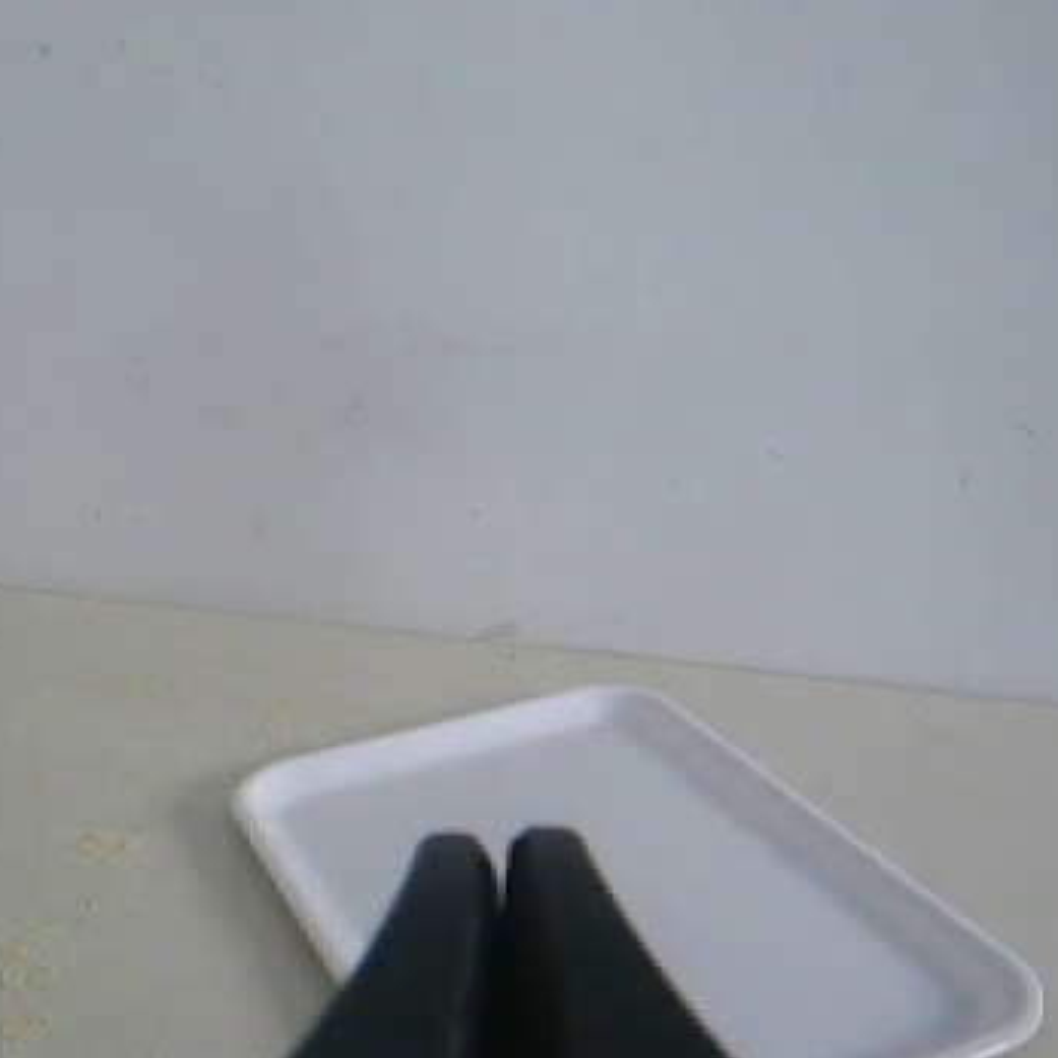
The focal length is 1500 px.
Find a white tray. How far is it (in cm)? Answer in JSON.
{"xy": [836, 980], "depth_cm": 48.6}
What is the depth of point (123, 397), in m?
0.736
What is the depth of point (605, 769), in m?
0.614
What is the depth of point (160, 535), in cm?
76.5
